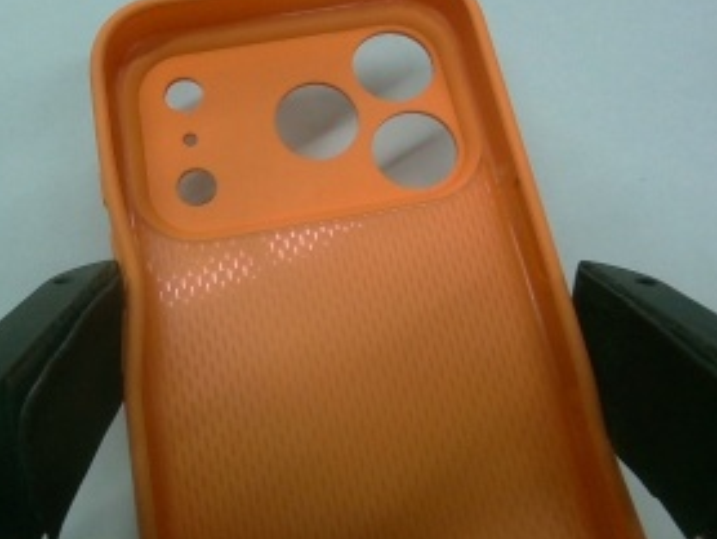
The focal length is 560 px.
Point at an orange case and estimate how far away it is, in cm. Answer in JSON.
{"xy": [364, 424], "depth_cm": 8.3}
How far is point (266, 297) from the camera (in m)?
0.089
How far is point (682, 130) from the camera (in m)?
0.128
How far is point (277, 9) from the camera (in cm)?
9.8
